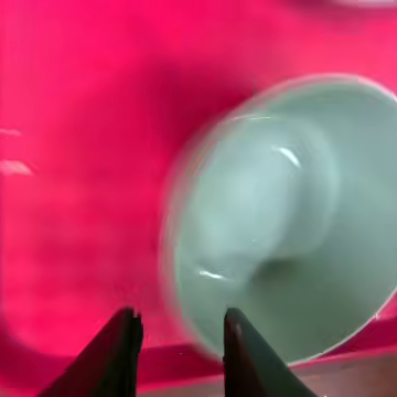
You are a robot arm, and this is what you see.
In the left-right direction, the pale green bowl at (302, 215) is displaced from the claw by 2.5 inches to the right.
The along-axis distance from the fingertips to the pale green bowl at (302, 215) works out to 3.6 inches.
